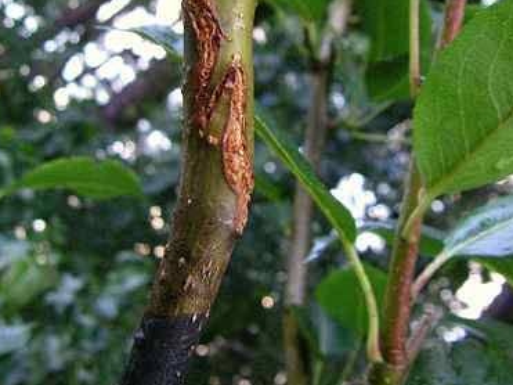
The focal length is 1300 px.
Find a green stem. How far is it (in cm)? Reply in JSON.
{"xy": [368, 303], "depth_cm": 37.9}
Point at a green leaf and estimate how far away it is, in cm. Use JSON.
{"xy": [307, 179], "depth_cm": 36.5}
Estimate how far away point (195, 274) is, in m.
0.290
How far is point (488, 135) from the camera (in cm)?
35.2
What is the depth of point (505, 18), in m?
0.334
